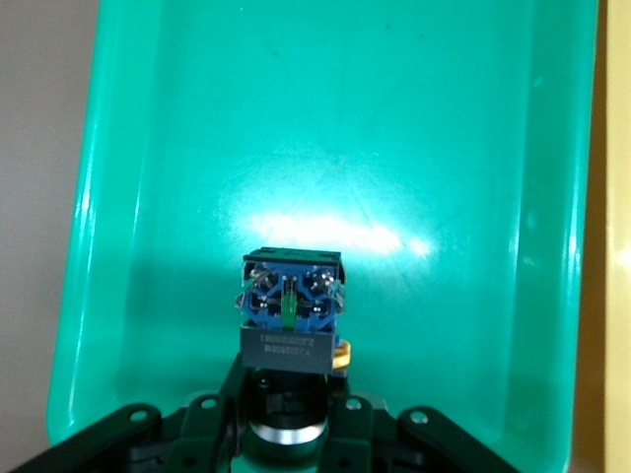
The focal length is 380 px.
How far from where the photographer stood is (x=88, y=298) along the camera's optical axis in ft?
0.605

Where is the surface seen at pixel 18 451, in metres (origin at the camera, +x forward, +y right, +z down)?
(0.201, -0.159, 0.113)

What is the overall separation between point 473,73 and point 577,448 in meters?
0.215

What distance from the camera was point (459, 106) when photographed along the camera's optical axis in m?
0.217

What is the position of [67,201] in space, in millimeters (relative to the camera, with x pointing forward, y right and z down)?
(209, -138, -20)

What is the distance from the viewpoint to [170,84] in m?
0.213

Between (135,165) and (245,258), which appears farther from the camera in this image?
(135,165)

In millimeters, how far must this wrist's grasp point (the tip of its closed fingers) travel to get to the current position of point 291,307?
58

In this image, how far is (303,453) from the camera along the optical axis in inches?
4.94

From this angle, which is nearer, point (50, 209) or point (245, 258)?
point (245, 258)

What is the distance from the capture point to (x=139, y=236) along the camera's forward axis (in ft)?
0.680

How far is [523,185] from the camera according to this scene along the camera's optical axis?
0.214 meters

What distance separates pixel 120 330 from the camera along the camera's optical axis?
20.1 centimetres

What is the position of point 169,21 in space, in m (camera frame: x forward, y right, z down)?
(0.215, -0.085, -0.123)

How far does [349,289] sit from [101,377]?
0.445 feet

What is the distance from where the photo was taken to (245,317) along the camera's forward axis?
4.93 inches

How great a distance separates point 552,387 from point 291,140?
0.186 meters

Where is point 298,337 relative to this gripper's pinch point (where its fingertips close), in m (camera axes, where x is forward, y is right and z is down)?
(-0.044, 0.005, -0.029)

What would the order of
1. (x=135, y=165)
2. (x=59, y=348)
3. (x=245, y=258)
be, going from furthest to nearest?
(x=135, y=165) > (x=59, y=348) > (x=245, y=258)

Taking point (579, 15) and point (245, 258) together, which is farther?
point (579, 15)

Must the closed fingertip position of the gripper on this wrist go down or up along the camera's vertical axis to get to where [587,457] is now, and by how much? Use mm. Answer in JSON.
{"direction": "down", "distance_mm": 55}

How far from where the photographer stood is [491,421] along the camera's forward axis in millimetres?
207

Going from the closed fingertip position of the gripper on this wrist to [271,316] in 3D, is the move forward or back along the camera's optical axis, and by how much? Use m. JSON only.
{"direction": "back", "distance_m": 0.042}

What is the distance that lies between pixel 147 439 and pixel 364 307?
5.05 inches

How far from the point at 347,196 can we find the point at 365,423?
129mm

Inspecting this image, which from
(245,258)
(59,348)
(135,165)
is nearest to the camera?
(245,258)
